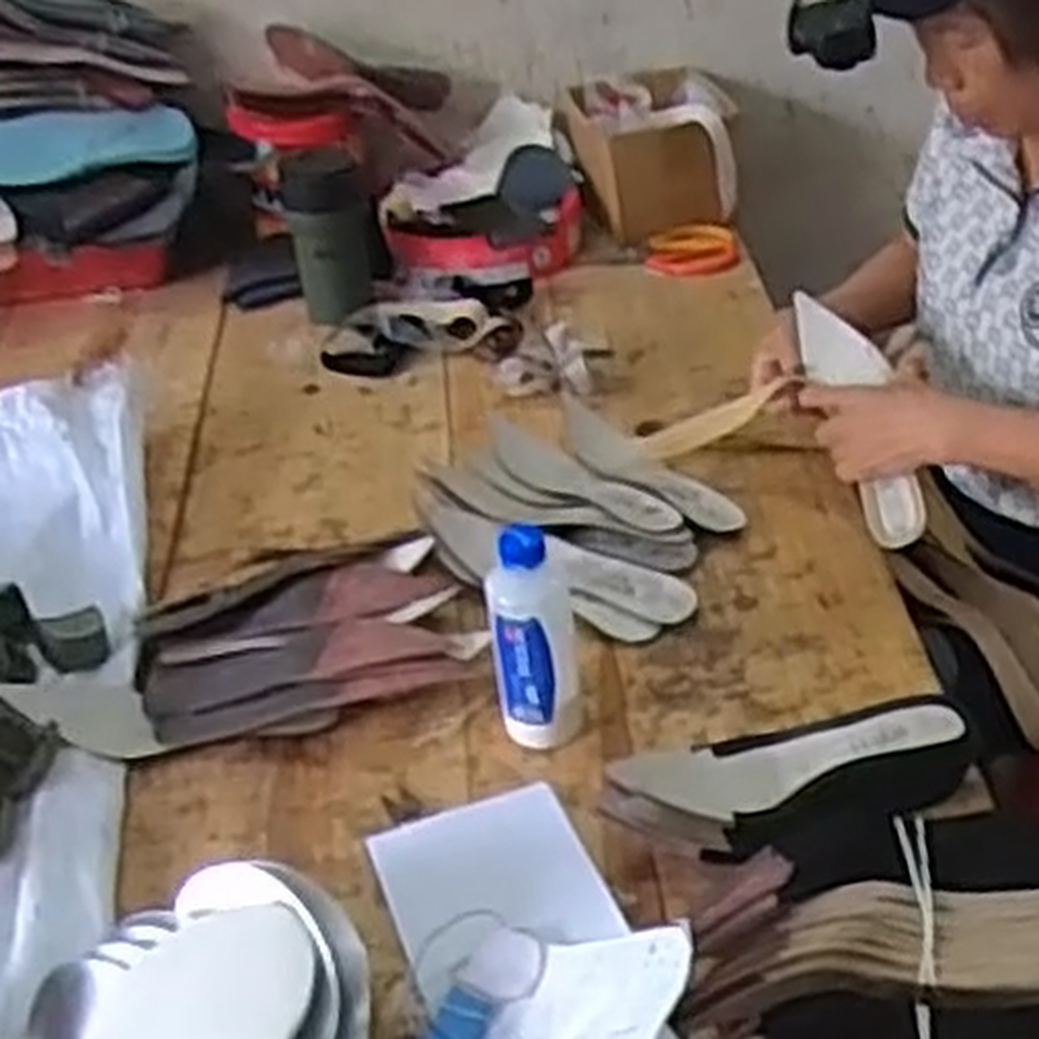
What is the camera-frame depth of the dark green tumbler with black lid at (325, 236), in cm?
158.3
